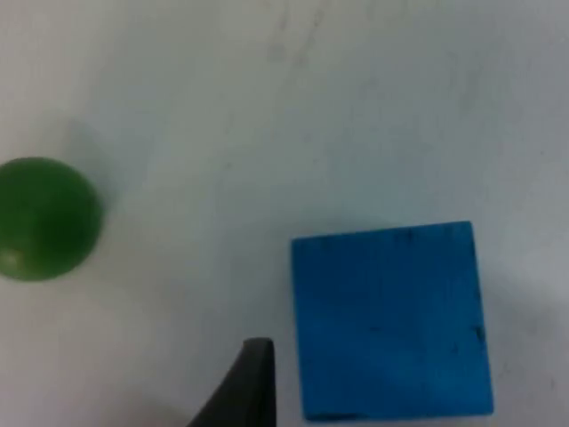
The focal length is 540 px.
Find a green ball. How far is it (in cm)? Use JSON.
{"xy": [50, 206], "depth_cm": 17.9}
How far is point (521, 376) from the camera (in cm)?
17.3
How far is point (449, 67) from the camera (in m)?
0.19
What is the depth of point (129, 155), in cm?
20.5
